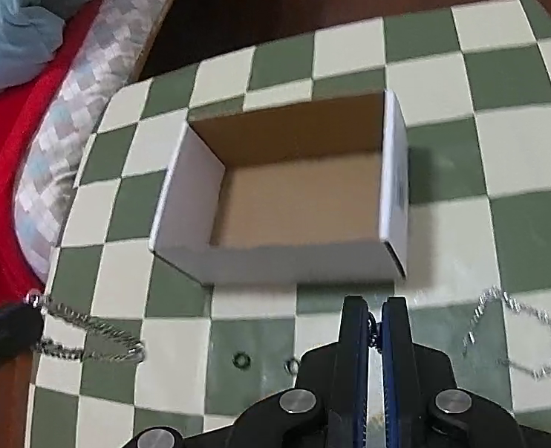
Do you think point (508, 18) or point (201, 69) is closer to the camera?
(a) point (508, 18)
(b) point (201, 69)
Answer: a
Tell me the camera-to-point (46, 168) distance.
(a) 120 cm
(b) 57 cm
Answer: b
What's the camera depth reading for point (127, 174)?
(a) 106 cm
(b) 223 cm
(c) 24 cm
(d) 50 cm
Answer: d
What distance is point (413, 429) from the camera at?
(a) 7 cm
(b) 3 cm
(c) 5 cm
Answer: a
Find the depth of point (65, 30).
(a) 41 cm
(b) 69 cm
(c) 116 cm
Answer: b
